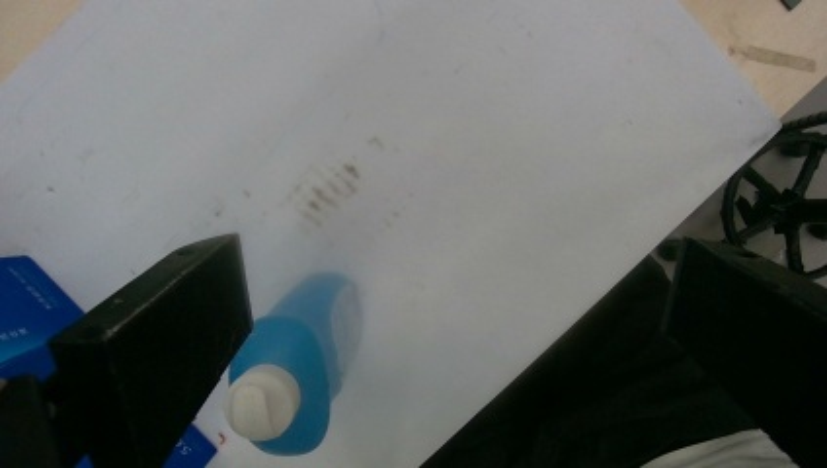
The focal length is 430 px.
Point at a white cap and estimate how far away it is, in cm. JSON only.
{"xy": [262, 402], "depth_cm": 18.9}
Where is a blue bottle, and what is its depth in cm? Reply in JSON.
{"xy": [287, 365], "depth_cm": 20.9}
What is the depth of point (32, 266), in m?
0.37
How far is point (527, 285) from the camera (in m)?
0.38
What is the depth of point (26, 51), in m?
0.36
